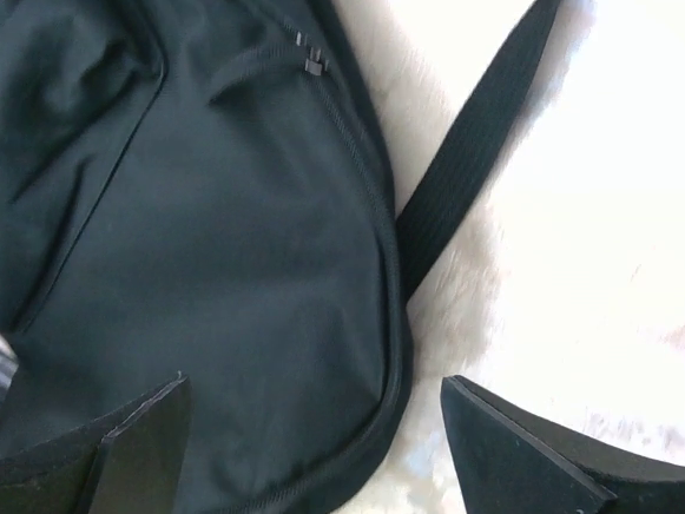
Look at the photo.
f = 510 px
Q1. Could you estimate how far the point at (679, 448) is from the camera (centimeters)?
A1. Around 17.7 centimeters

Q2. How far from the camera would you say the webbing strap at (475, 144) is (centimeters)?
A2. Around 19.5 centimeters

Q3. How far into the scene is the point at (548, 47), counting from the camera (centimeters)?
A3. Around 17.9 centimeters

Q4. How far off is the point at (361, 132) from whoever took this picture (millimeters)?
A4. Around 185 millimeters

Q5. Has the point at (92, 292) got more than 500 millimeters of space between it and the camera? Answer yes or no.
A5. No

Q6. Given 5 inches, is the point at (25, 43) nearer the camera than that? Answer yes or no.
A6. No

